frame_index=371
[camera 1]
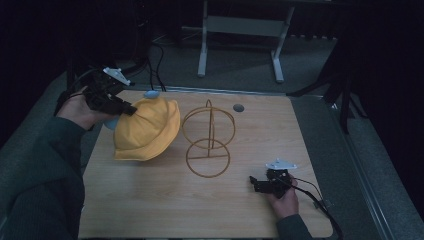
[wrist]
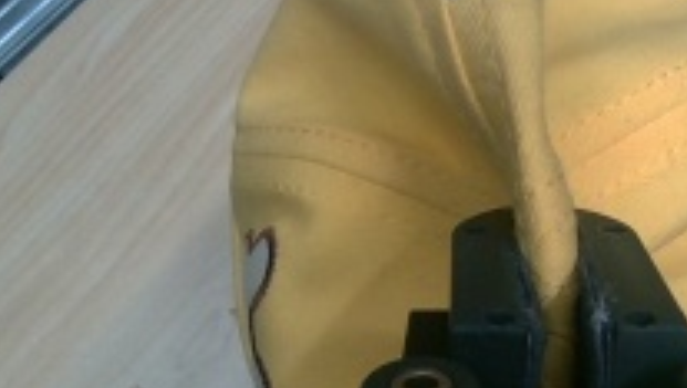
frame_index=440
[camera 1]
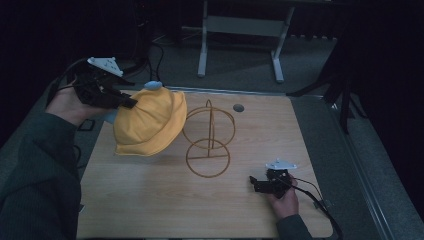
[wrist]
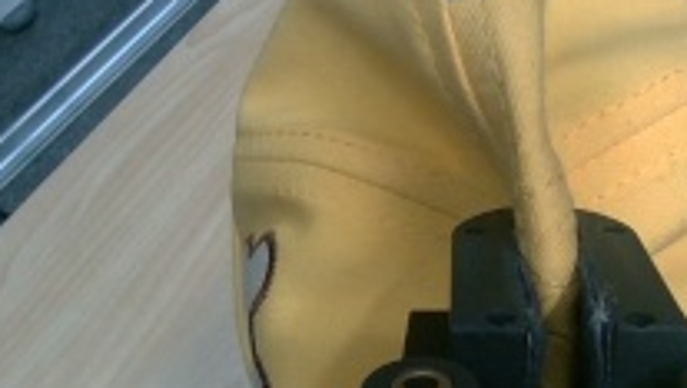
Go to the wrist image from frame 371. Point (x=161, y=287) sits 39.6 centimetres from the camera.
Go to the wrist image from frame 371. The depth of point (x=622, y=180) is 12.6 centimetres.
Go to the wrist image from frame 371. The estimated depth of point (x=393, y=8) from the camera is 12.2 centimetres.
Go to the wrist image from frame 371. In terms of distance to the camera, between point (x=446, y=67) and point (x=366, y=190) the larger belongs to point (x=366, y=190).
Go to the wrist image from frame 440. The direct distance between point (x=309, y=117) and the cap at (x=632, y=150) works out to 6.4 centimetres.
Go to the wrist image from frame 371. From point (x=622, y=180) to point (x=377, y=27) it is 5.2 centimetres.
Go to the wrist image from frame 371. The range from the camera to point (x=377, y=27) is 13.2 centimetres.
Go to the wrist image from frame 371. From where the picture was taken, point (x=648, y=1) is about 14.4 centimetres away.
